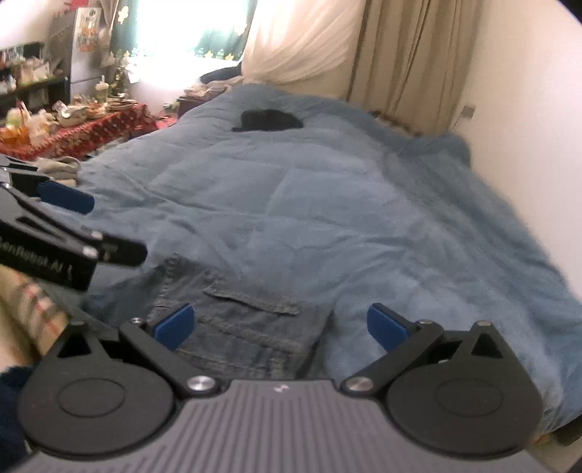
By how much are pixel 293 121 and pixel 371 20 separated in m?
1.063

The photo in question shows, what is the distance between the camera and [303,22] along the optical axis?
1501 mm

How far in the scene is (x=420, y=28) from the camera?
4.138 feet

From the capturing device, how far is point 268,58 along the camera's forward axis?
5.558ft

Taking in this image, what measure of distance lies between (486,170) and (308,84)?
135.9 centimetres

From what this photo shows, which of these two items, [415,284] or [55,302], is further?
[415,284]

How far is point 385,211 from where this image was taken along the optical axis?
1.922 feet

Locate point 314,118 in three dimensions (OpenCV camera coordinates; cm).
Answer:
(17.9, -69.4, 140.2)

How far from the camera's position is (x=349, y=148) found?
1046 mm

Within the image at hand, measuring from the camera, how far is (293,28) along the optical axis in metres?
1.548

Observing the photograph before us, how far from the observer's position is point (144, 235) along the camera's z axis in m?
0.442

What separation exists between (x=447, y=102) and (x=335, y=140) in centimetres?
123.0

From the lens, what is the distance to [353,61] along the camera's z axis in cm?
156.3

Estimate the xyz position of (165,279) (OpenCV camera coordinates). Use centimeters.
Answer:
(-16.5, 5.4, 35.2)

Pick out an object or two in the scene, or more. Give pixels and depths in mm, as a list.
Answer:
- jeans (239,320): 309 mm

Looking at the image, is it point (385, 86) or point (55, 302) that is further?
point (385, 86)

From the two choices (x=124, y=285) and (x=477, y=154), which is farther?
(x=477, y=154)

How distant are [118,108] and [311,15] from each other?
4.943 ft
